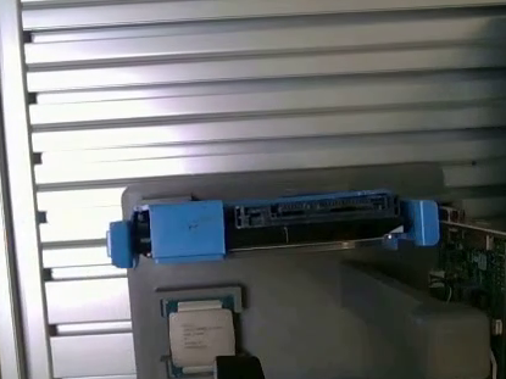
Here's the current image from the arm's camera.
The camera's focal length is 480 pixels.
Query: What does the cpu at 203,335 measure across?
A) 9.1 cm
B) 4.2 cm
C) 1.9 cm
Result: B)
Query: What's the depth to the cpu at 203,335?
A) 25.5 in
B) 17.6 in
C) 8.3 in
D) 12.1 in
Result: D)
